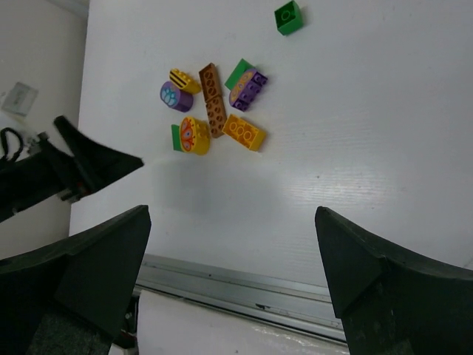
Prompt: To start with the rightmost of the two items in the image, which should the arm pick up, the yellow-orange lego at (194, 129) or the green lego at (288, 15)?
Response: The green lego.

Prompt: Using pixel coordinates with the origin at the top-left corner, does the green lego at (288, 15) have a larger x value than the green brick at (174, 129)?
Response: Yes.

Prompt: Suppose the green brick at (174, 129) is slid to the left in the camera's view while the gripper stays still. Relative to the gripper, is the green brick at (174, 129) moving away from it or toward it?
Response: Away from it.

Prompt: Someone who gets it right says the yellow-orange lego at (194, 129) is on which side of the gripper in the camera view, right or left?
Response: Left.

